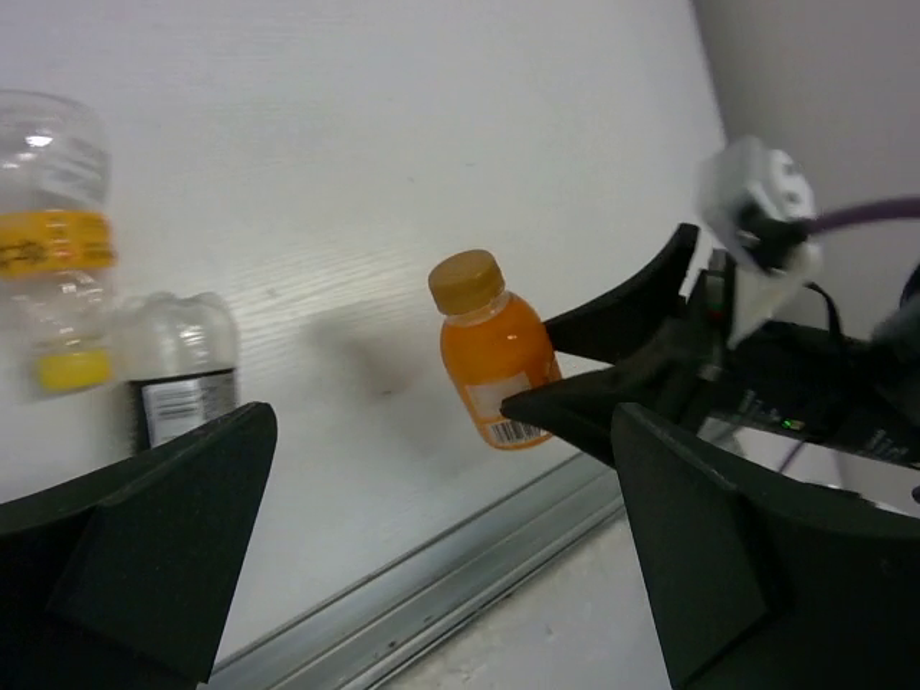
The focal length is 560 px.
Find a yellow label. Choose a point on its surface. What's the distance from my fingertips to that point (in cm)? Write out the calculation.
Where the fingertips would meet: pixel (441, 414), depth: about 14.9 cm
Yellow label: pixel (39, 240), depth: about 26.7 cm
Ahead = object depth - fingertip depth = 26.7 - 14.9 = 11.8 cm
Right of the fingertips: about -19.8 cm
Down from the fingertips: about -7.0 cm
Distance = sqrt(ahead^2 + right^2 + down^2) = sqrt(11.8^2 + (-19.8)^2 + (-7.0)^2) = 24.1 cm
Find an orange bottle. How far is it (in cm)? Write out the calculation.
Location: (496, 348)
Edges: (450, 257), (542, 442)
Apparent size = sqrt((542 - 450)^2 + (442 - 257)^2) = 207 px
True size: about 12.3 cm
Distance from the camera = focal length * true size / apparent size = 560 * 12.3 / 207 = 33.3 cm
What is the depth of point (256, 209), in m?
0.374
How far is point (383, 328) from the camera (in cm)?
41.7
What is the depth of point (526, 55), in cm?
52.1
